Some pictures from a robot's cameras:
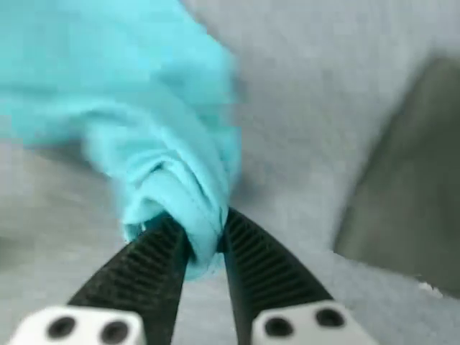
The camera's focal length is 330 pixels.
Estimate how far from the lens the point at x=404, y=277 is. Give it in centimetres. 25.6 cm
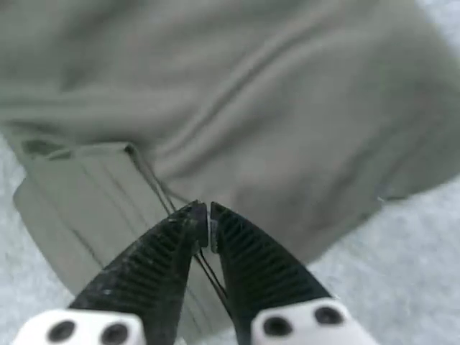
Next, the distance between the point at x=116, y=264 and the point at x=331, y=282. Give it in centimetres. 13.6 cm
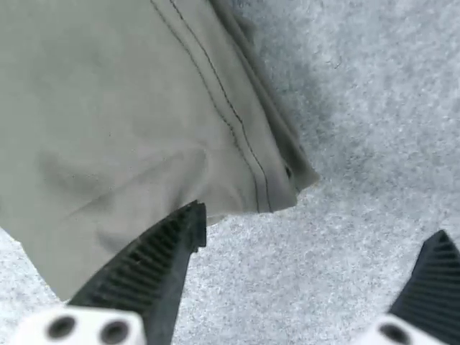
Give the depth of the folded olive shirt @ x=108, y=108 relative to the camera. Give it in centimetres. 16.3 cm
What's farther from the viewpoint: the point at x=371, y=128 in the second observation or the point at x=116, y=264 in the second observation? the point at x=371, y=128 in the second observation
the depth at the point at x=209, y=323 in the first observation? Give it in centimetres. 26.6 cm
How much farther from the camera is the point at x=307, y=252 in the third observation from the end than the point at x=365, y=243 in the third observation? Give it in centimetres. 5.8 cm
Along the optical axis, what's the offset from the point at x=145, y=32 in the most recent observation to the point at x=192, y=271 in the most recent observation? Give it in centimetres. 6.5 cm
